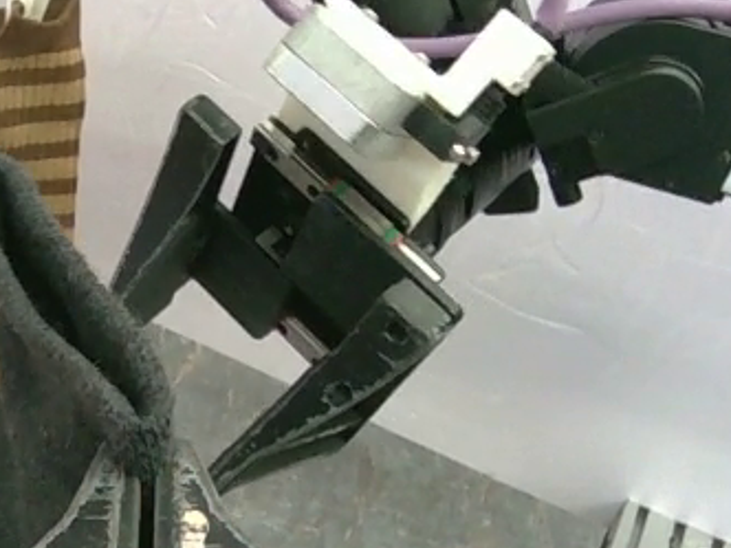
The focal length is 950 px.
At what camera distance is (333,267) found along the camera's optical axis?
329 millimetres

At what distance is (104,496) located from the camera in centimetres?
11.0

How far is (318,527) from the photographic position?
73.3cm

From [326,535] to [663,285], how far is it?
1.037 ft

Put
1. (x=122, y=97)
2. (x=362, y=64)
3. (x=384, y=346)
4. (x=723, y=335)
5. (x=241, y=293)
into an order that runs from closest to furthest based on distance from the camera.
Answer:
(x=362, y=64), (x=384, y=346), (x=241, y=293), (x=723, y=335), (x=122, y=97)

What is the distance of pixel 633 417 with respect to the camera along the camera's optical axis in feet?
2.702

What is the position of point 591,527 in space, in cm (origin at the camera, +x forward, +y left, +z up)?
(81.7, -17.9, -20.8)

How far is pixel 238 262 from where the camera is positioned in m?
0.362

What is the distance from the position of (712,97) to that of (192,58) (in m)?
0.579

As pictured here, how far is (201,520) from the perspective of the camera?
10.4cm

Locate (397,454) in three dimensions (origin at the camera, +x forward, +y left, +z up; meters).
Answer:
(0.838, -0.025, -0.156)

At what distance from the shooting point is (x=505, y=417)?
863mm

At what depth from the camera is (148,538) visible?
0.102 meters

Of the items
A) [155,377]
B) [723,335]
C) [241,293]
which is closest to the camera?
[155,377]

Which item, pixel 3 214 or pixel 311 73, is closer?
pixel 3 214

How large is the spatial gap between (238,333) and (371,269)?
0.610 m

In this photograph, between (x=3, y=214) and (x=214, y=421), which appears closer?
(x=3, y=214)

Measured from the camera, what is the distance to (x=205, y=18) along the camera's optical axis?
0.829 metres

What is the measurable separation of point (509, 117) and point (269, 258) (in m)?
0.106

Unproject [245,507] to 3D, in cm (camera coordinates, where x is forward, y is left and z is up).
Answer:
(73.2, 9.4, -18.2)

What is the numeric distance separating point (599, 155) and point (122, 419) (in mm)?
269

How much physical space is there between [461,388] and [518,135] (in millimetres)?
509
